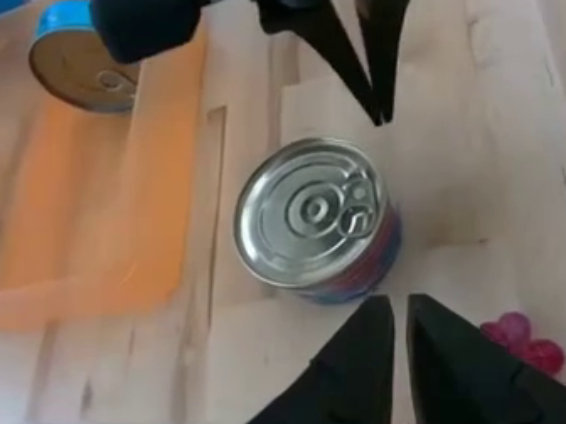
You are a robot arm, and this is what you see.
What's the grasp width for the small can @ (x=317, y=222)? 9.0 cm.
